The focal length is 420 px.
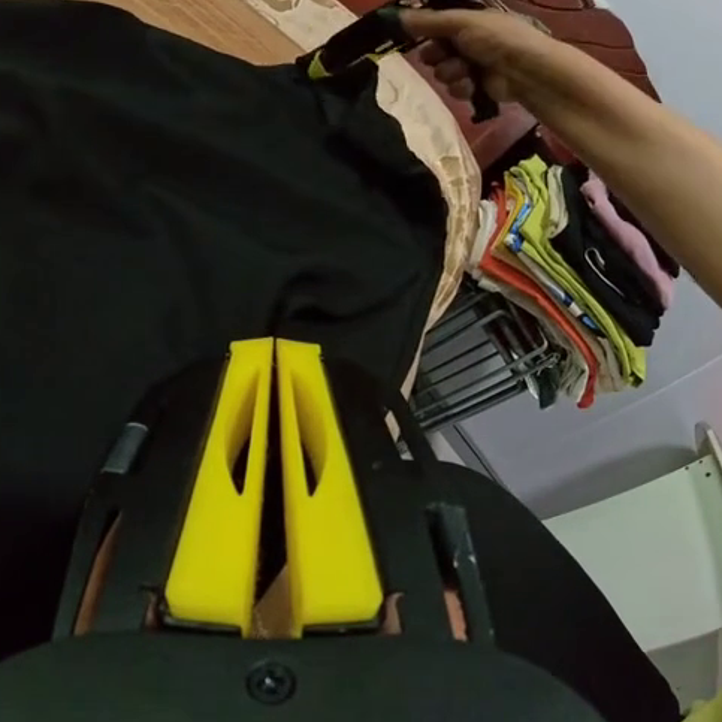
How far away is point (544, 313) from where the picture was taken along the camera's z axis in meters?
1.032

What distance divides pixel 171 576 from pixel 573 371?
4.051ft

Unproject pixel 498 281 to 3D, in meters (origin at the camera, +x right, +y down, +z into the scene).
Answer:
(0.355, -0.197, 1.052)

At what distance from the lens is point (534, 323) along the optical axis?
110.2 cm

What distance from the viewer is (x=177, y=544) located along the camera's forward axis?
0.211 ft

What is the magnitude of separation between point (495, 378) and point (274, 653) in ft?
4.486

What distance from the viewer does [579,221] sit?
3.052 feet

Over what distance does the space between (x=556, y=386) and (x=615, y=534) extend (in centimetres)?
50.7

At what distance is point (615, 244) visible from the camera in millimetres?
905

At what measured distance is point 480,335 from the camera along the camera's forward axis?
125.5 centimetres

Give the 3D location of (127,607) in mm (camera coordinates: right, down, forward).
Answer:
(-35, 40, 53)

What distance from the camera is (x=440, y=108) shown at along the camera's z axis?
1.060m

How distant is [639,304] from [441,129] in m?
0.665

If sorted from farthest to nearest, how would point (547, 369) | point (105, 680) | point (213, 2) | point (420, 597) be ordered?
point (547, 369) → point (213, 2) → point (420, 597) → point (105, 680)

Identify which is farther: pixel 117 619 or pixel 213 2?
pixel 213 2

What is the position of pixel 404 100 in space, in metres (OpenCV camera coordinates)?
(0.138, -0.663, 0.977)

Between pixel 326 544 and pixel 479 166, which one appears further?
pixel 479 166

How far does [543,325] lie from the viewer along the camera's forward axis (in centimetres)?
107.9

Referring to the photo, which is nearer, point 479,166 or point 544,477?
point 479,166

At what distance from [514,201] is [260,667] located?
1.213 metres

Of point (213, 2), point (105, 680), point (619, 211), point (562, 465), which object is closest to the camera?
point (105, 680)

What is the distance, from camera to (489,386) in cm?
137.0

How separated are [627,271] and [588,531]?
0.814 metres
